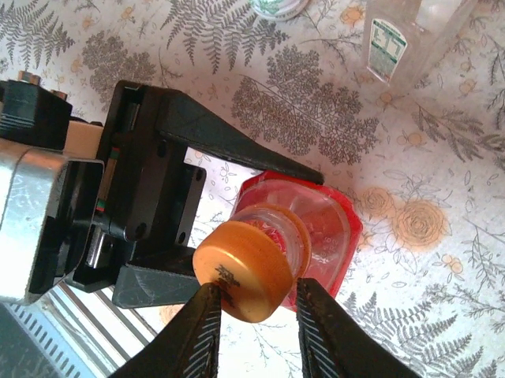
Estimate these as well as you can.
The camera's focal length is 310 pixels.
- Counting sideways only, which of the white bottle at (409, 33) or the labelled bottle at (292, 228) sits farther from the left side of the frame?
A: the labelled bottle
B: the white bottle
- B
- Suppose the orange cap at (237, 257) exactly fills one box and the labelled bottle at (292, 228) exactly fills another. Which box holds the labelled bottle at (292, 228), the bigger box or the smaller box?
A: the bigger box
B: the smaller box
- A
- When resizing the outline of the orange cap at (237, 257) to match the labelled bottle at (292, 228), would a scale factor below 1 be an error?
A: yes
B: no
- A
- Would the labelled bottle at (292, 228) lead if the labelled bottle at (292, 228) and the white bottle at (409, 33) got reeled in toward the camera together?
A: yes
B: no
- A
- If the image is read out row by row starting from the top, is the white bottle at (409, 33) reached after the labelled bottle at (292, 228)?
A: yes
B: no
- B
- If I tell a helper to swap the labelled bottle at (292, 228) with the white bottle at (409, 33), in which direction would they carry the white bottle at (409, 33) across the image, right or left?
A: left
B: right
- A
